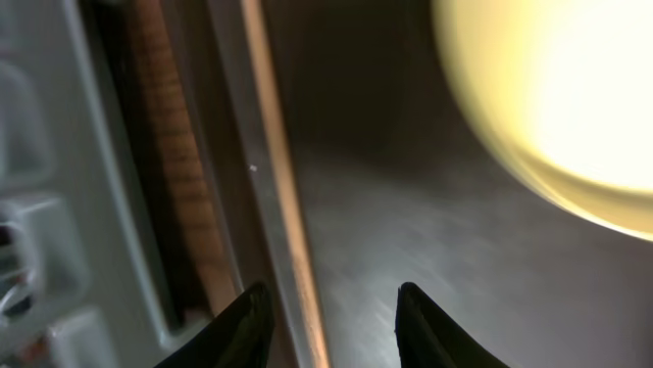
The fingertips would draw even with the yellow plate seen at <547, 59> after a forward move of 62mm.
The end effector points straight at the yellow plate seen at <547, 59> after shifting 84mm right and 60mm up.
